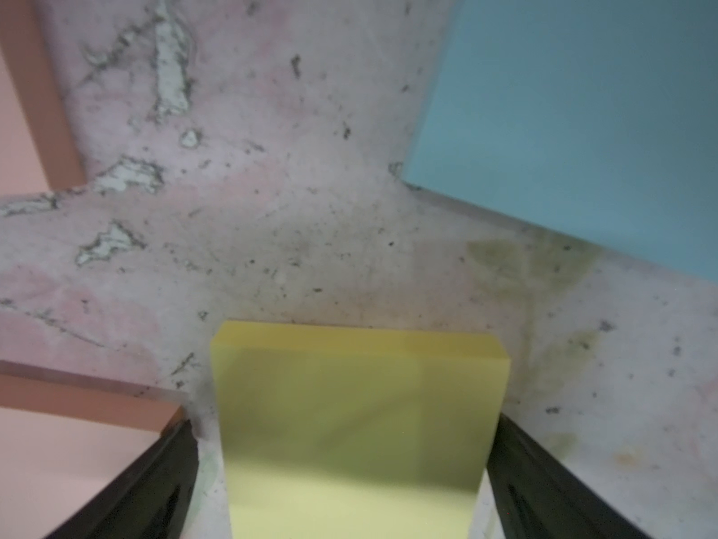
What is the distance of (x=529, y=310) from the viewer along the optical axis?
8.6 cm

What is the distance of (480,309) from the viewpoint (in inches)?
3.37

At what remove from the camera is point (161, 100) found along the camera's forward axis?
0.065m

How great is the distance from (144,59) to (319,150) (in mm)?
42

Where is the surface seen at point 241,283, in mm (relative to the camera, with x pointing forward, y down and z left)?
(81, 3, 32)

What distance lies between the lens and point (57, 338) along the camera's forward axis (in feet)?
0.278

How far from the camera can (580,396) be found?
0.097 metres

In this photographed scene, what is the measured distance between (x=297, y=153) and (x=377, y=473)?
0.085 metres

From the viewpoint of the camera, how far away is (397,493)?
9.2 cm

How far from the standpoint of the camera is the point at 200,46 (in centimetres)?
6.2

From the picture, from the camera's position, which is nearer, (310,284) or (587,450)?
(310,284)

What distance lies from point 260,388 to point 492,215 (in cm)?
7.2

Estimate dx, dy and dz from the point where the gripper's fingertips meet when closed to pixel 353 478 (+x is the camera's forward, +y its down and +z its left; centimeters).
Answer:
(-0.7, 0.8, -0.5)

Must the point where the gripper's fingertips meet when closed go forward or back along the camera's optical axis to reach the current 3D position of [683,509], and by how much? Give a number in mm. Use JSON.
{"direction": "forward", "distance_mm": 18}

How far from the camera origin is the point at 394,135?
2.75 inches

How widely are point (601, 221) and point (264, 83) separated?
0.079 meters

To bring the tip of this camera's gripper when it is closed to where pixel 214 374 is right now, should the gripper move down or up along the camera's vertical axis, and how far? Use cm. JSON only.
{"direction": "up", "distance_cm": 2.3}

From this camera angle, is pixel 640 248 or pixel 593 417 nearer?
pixel 640 248

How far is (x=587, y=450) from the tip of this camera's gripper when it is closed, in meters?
0.081

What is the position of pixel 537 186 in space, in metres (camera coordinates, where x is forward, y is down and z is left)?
(0.066, -0.016, -0.037)

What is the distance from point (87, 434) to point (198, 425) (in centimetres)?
3.0

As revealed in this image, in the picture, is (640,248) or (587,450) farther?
(587,450)

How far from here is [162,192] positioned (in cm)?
7.2

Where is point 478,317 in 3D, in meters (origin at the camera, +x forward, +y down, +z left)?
(0.087, 0.012, -0.033)

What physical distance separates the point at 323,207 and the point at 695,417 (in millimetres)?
127
